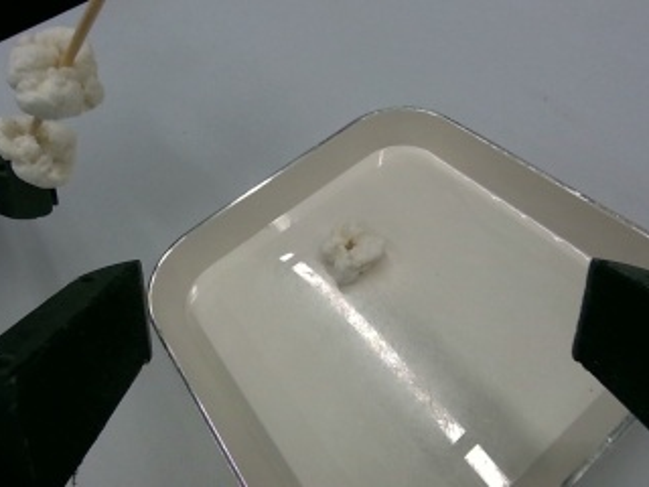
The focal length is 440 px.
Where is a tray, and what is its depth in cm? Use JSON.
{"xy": [400, 380], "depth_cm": 14.9}
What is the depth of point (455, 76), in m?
0.241
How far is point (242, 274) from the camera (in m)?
0.188
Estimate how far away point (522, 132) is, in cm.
20.7
